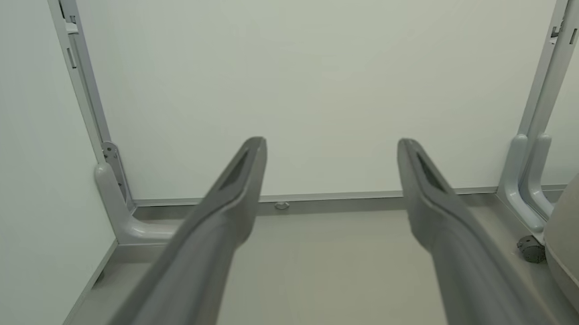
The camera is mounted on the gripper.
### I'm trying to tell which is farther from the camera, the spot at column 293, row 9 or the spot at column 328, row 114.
That's the spot at column 328, row 114.

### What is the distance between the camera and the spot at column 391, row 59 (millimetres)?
654 millimeters.

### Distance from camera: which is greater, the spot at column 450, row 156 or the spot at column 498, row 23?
The spot at column 450, row 156 lies farther out.

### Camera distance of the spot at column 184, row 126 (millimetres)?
I'd say 728 millimeters.

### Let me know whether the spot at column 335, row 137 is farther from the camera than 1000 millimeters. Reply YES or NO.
NO.

